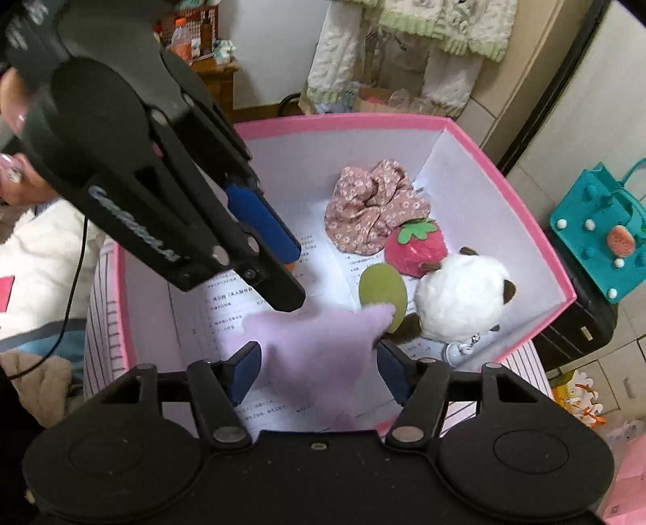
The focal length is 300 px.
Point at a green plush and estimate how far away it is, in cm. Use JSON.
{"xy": [384, 294], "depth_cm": 23.6}
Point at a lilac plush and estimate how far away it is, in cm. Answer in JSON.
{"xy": [318, 355], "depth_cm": 18.9}
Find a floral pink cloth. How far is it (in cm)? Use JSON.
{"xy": [372, 206], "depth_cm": 27.8}
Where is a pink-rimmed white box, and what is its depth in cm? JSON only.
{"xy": [537, 242], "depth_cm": 19.5}
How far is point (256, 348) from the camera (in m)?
0.134
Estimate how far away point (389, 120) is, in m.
0.229
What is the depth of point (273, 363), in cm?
19.2
